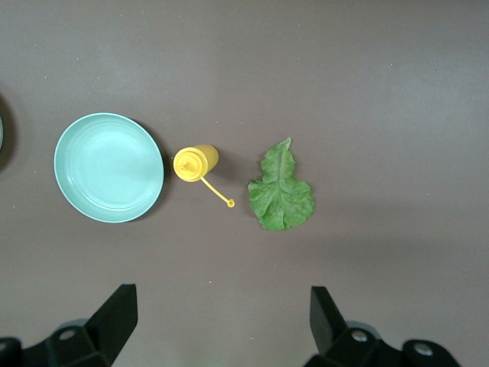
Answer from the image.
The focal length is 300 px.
[request] displacement to the yellow squeeze bottle located at (194, 162), fingertip origin, gripper axes
Answer in a sentence.
[reply] The fingertips will meet the yellow squeeze bottle located at (194, 162) after a gripper-frame move of 5.6 centimeters to the left, 6.2 centimeters up and 23.9 centimeters forward.
[request] Test item: indicate whether the green lettuce leaf located at (283, 202) is located left or right of the gripper. Answer in a sentence.
[reply] With the gripper as reference, the green lettuce leaf located at (283, 202) sits to the right.
